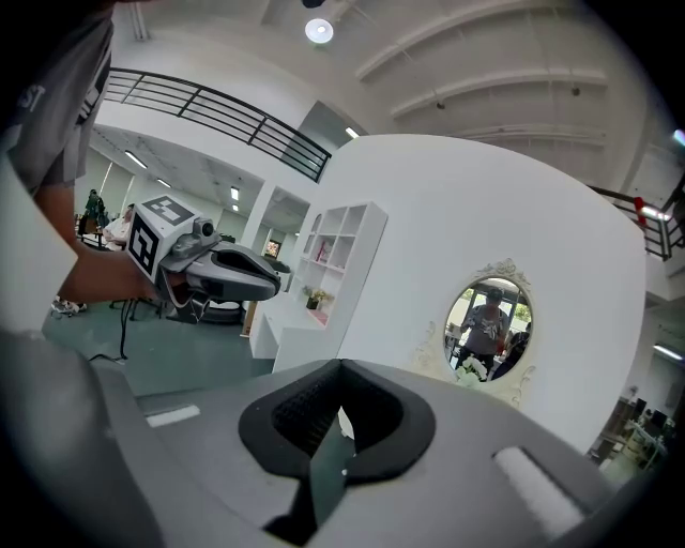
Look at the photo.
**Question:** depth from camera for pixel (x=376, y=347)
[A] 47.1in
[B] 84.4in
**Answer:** [A] 47.1in

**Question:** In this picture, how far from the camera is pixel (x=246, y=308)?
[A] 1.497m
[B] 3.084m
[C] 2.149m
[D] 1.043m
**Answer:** [C] 2.149m

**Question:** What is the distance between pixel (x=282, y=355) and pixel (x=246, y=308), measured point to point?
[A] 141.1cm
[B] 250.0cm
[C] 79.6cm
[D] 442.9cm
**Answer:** [A] 141.1cm

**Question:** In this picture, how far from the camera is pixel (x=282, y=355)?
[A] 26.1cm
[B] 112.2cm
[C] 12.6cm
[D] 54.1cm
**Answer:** [B] 112.2cm

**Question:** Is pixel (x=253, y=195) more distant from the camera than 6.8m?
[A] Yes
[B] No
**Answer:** [B] No

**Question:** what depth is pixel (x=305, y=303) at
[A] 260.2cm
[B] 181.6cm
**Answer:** [B] 181.6cm

